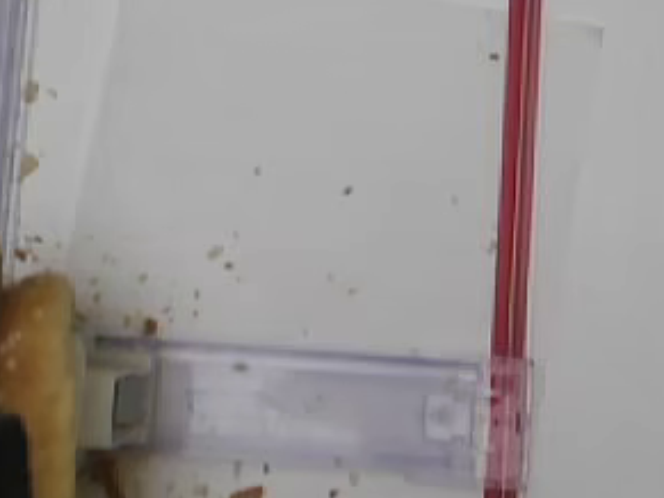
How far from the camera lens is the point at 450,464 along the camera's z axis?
34.3 centimetres

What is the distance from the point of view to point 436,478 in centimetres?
34.3

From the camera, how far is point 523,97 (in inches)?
13.69

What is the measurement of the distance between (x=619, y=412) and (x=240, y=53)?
0.163m

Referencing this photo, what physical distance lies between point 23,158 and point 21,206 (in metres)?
0.015

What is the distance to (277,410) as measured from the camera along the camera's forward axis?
0.347m

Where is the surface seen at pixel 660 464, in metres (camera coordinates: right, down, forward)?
(0.100, 0.065, 0.339)

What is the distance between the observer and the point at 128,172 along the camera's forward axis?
13.96 inches

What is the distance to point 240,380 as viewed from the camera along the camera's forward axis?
34.9 cm

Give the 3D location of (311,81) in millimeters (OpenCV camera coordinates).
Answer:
(-7, -53, 352)

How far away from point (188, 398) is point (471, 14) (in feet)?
0.491

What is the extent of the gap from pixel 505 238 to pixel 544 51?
2.39 inches

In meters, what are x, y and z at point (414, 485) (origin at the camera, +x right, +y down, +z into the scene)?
(0.025, 0.072, 0.344)

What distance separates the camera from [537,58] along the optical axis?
34.8 centimetres

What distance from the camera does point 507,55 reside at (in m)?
0.349

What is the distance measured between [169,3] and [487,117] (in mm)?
108

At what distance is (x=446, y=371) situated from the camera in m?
0.344

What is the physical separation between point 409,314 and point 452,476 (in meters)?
0.051
